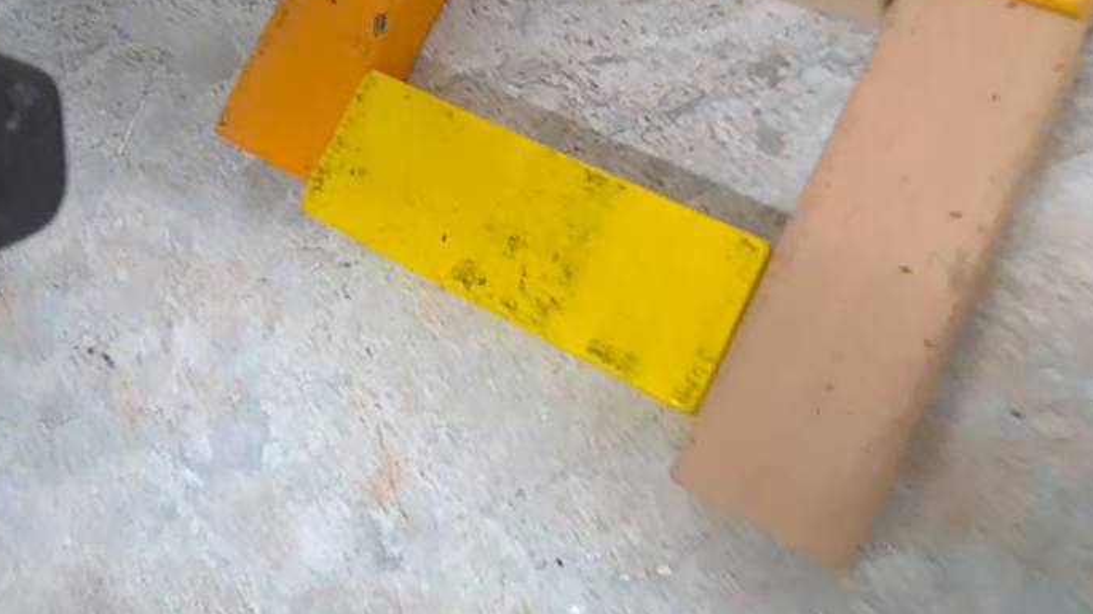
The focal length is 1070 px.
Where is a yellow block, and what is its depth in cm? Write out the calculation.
Location: (546, 241)
Edge pixels: (495, 313), (568, 159)
Apparent span = √((568 − 495)² + (313 − 159)²) = 170 px
Real span ≈ 3.0 cm
Distance = focal length × real span / apparent span = 1070 × 3.0 / 170 = 18.9 cm
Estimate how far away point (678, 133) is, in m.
0.210
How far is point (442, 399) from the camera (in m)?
0.213
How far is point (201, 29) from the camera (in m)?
0.260
